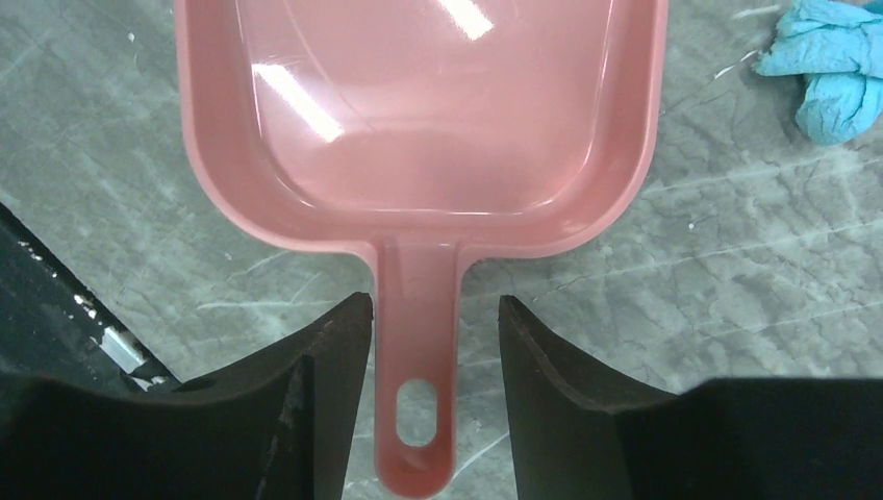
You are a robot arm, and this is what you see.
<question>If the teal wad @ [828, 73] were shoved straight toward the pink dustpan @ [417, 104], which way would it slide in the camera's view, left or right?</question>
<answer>left</answer>
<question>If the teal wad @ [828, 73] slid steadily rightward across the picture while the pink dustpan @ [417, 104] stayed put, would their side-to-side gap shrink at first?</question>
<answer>no</answer>
